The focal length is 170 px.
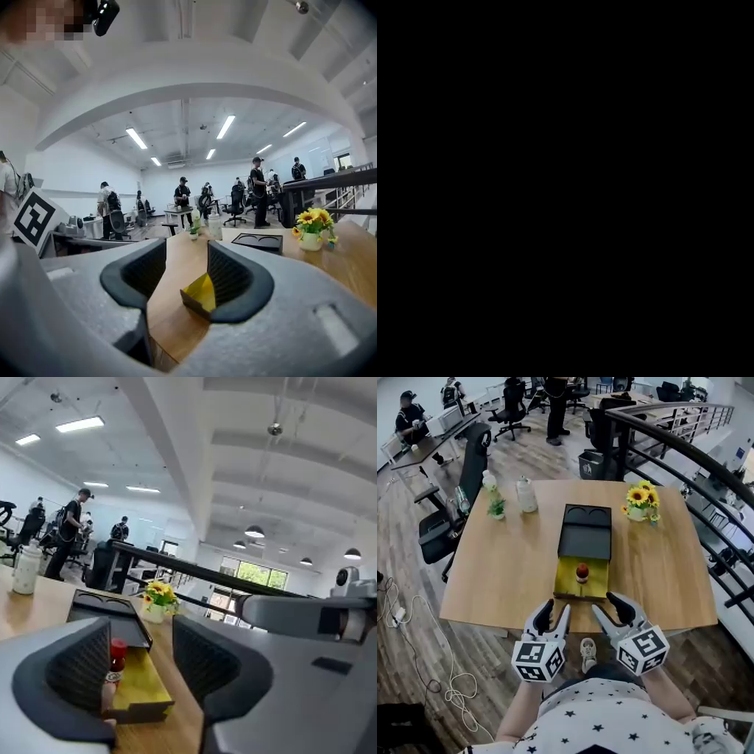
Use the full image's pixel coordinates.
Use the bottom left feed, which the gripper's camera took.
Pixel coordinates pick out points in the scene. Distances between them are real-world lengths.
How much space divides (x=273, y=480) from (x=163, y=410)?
13.778 ft

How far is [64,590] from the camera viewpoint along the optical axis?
1.891ft

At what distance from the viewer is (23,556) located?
1.228 ft

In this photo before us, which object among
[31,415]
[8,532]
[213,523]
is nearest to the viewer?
[8,532]

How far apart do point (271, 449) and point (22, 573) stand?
422.2cm

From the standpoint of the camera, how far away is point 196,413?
1858mm

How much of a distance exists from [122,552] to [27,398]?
4519mm

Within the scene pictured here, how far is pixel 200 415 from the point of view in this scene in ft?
6.762

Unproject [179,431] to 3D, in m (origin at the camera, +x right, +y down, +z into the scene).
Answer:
(-0.024, -1.498, 1.539)

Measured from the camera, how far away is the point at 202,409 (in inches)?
81.35

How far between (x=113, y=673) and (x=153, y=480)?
18.650ft

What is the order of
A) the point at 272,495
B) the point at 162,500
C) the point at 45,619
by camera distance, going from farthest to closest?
the point at 162,500 > the point at 272,495 > the point at 45,619

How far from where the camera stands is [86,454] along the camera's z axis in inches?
152.00

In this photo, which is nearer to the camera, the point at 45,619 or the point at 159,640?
the point at 45,619

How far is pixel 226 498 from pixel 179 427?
14.005 feet

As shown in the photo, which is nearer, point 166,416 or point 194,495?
point 166,416

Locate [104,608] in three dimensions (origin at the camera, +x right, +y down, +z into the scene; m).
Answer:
(-0.237, 0.134, 0.445)

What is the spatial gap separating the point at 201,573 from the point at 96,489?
6.237 metres

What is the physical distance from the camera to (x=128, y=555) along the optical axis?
1.286 m

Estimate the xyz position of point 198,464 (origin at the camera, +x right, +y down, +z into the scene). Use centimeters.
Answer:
(25.4, -180.6, 274.3)

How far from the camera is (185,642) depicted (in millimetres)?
99

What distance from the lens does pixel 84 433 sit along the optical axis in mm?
2943

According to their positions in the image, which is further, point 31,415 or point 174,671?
point 31,415
